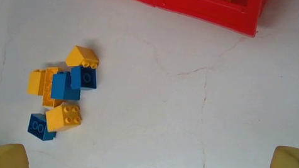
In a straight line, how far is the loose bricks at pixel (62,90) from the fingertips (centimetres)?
My estimate: 29.8 centimetres.
